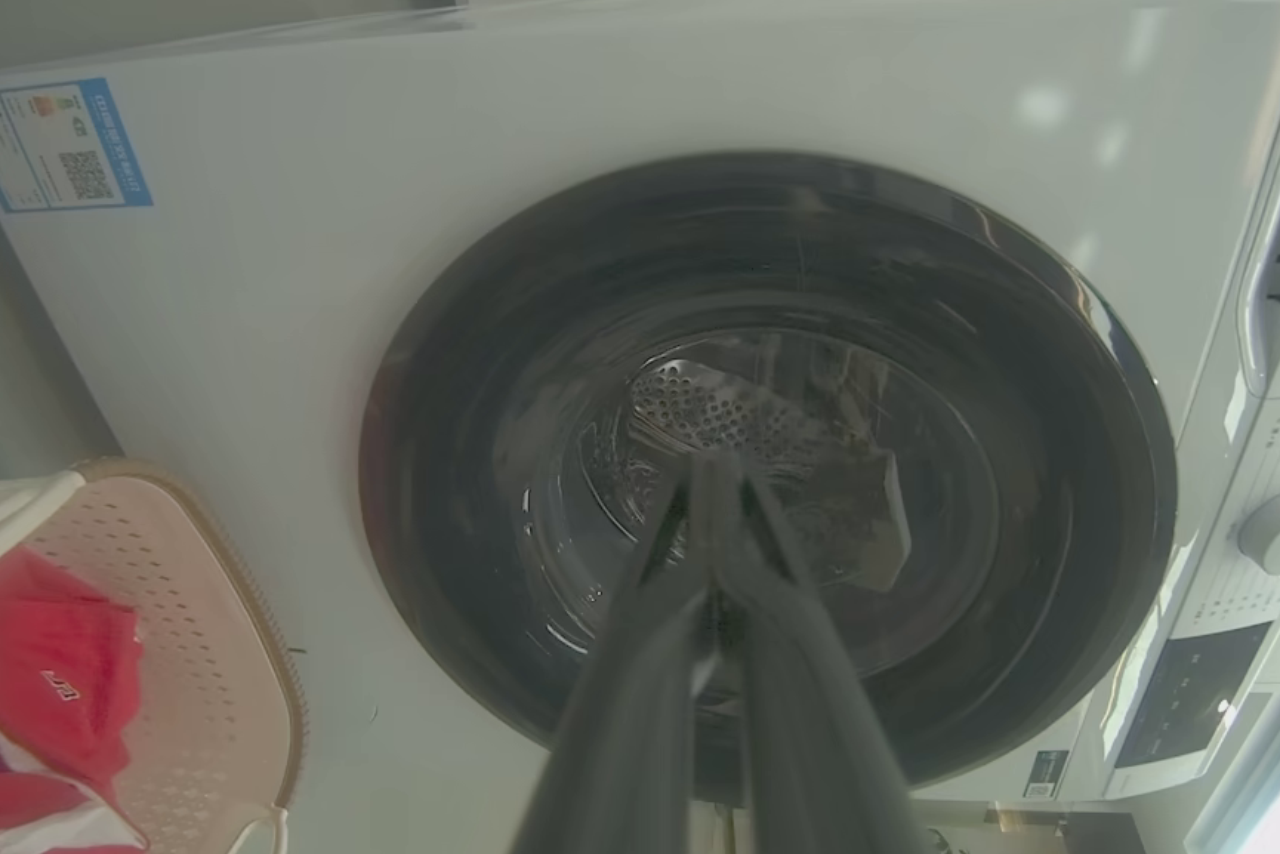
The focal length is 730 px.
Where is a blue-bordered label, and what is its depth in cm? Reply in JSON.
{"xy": [45, 132], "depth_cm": 37.4}
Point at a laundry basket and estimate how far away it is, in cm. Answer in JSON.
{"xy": [104, 517], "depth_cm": 41.8}
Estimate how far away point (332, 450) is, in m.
0.460
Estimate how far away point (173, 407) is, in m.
0.458
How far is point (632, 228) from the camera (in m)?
0.356
